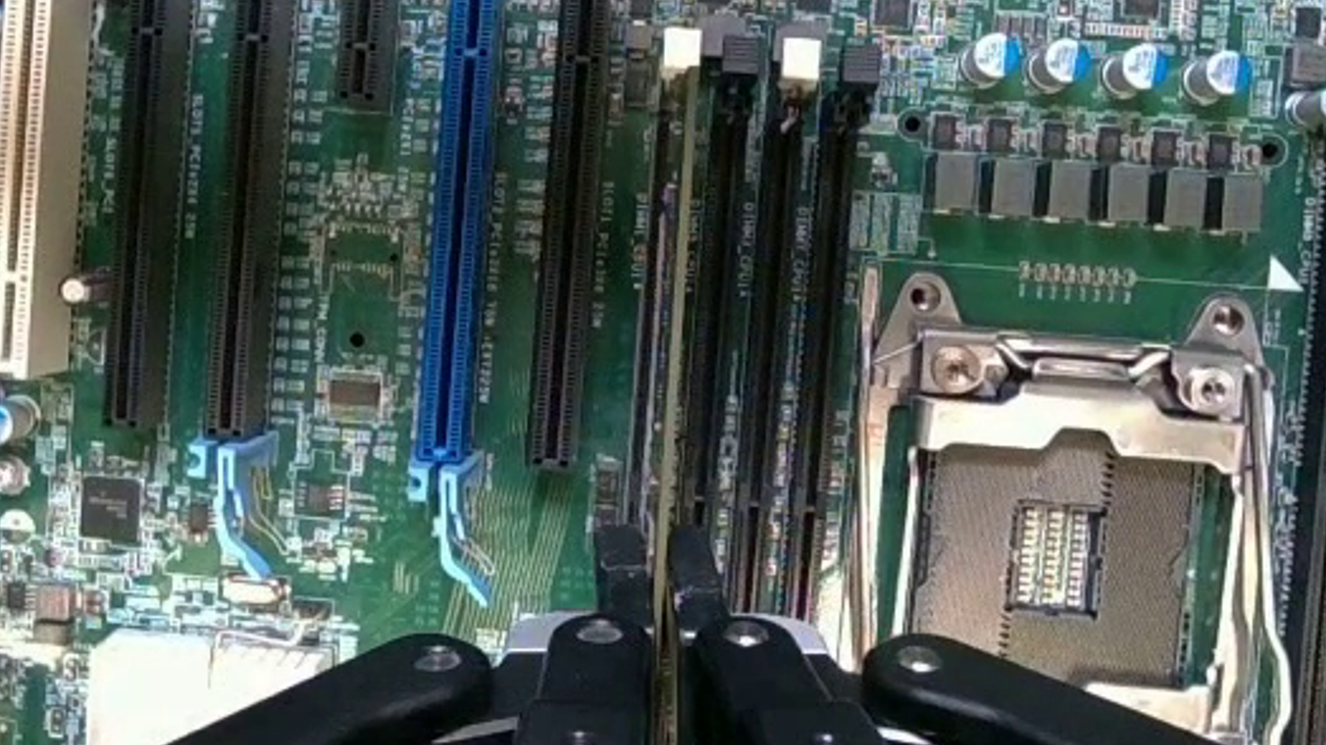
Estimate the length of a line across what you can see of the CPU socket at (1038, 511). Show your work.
Physical size ≈ 7.7 cm
Edge pixels: (851, 498), (1269, 527)
Size in the image = √((1269 - 851)² + (527 - 498)²) = 419 px
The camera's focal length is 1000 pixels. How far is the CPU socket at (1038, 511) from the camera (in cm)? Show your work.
Distance from the camera = focal length × physical size / size in the image = 1000 × 7.7 / 419 = 18.4 cm
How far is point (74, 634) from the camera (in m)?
0.20
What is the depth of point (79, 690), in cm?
19.6
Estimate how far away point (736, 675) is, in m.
0.10
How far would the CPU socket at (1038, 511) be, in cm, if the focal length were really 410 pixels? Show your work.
Distance from the camera = focal length × physical size / size in the image = 410 × 7.7 / 419 = 7.5 cm
